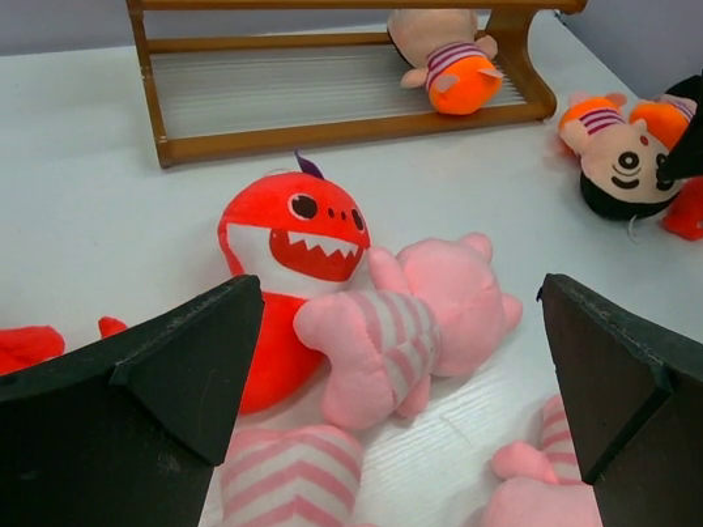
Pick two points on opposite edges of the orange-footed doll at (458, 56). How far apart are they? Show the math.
Real span ≈ 10.3 cm
Edge pixels: (412, 66), (495, 50)
Span in the image = √((495 - 412)² + (66 - 50)²) = 85 px
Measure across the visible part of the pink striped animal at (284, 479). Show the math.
Real span ≈ 8.7 cm
Edge pixels: (221, 479), (359, 479)
Span in the image = 359 - 221 = 138 px
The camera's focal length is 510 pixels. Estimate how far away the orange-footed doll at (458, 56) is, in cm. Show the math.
Distance from the camera = focal length × real span / span in the image = 510 × 10.3 / 85 = 61.8 cm
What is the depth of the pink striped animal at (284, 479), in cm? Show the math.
Distance from the camera = focal length × real span / span in the image = 510 × 8.7 / 138 = 32.2 cm
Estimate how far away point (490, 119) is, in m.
0.654
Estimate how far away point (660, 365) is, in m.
0.080
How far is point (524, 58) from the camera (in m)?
0.717
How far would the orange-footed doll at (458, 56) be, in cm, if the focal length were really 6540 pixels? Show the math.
Distance from the camera = focal length × real span / span in the image = 6540 × 10.3 / 85 = 792.5 cm
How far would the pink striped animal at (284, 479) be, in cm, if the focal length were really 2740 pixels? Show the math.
Distance from the camera = focal length × real span / span in the image = 2740 × 8.7 / 138 = 172.7 cm
